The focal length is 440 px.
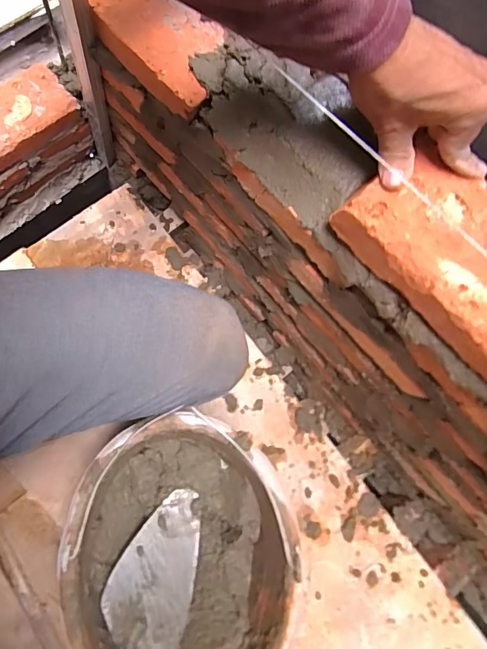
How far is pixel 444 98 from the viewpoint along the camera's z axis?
28.1cm

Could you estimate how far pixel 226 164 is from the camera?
43.5cm

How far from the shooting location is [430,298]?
360 mm

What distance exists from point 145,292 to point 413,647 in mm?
601

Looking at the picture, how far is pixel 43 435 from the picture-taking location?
44.1cm

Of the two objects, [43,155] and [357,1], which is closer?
[357,1]

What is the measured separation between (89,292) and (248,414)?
37.9cm

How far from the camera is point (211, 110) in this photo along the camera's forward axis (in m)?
0.392

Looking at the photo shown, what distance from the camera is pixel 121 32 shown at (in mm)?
368

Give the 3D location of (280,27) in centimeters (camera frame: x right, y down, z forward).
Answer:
(2.5, -17.2, 22.6)

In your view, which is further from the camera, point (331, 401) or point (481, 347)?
point (331, 401)

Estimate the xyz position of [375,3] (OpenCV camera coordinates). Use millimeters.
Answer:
(75, -178, 221)

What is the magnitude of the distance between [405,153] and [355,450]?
0.541 m

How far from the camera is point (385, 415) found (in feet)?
2.127

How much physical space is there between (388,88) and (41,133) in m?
0.498

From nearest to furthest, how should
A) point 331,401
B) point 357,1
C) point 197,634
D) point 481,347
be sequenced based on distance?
point 357,1 < point 481,347 < point 197,634 < point 331,401

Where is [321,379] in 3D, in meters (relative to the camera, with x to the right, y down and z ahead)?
(0.104, 0.062, 0.757)

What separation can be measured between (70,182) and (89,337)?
45.1cm

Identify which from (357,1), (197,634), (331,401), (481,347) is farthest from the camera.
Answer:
(331,401)

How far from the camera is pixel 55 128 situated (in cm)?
57.3

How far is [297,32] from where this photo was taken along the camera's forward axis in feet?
0.749

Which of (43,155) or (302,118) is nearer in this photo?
(302,118)

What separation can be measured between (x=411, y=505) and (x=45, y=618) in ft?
1.718
